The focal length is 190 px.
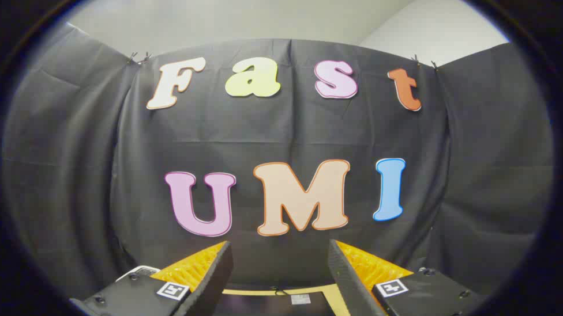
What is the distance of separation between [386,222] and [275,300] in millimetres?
579

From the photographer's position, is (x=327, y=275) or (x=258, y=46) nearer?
(x=327, y=275)

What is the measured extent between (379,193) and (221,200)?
2.034 feet

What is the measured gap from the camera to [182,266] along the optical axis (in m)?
0.09

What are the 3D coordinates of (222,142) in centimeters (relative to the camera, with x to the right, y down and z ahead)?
(-21.6, -6.7, 66.7)

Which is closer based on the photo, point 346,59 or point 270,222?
point 270,222

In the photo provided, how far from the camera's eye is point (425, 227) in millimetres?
706

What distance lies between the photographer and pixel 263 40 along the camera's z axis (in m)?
0.78

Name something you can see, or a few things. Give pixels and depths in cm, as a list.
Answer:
- yellowish table (339, 305): 46.9 cm

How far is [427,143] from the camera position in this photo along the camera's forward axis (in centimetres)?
75.0

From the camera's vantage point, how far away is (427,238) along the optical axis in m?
0.72

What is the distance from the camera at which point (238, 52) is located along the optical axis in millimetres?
758

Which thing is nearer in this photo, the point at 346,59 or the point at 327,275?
the point at 327,275

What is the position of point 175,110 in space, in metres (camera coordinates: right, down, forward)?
(-0.448, -0.236, 0.688)

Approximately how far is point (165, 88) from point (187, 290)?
0.94 m

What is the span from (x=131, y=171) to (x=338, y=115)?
91.7 cm

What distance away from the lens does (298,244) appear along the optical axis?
63.6 cm

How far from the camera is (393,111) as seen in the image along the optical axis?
74.8 centimetres
